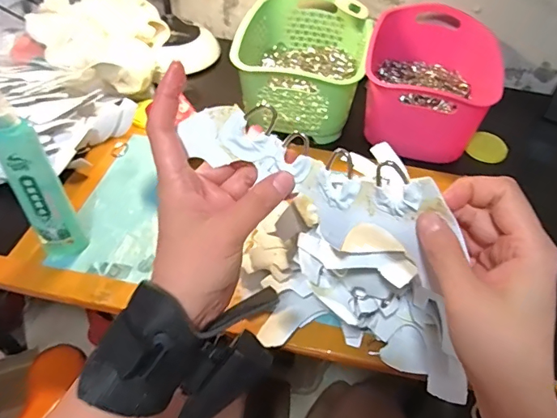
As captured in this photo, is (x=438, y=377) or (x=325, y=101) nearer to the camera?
(x=438, y=377)

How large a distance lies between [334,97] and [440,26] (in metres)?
0.27

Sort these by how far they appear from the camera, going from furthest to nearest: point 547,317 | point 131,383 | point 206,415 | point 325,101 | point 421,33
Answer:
point 421,33 > point 325,101 > point 206,415 > point 131,383 > point 547,317

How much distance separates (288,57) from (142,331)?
2.160 feet

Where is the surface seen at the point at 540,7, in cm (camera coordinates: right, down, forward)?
(43.3, -33.3, 73.8)

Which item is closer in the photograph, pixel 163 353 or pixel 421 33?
pixel 163 353

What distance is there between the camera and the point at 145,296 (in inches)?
11.96

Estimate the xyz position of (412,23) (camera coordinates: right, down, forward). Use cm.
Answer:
(23.0, -31.9, 78.3)

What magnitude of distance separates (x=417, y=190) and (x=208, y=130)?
142 mm

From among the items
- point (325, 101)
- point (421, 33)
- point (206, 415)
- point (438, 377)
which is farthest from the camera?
point (421, 33)

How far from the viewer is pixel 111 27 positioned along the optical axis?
74.8cm

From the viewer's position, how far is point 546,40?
2.540 feet

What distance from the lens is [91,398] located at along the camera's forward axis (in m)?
0.29

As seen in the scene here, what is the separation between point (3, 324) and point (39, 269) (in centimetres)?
96.5

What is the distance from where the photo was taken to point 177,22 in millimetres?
861

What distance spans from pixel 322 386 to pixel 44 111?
970mm

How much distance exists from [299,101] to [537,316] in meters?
0.50

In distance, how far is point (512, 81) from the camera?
0.84m

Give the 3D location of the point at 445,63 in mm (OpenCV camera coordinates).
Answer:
(296, -258, 803)

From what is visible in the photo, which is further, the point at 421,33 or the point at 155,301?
the point at 421,33

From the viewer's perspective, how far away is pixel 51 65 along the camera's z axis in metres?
0.70

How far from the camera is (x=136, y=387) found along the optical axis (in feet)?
0.94

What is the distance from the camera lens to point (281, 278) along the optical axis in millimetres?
522
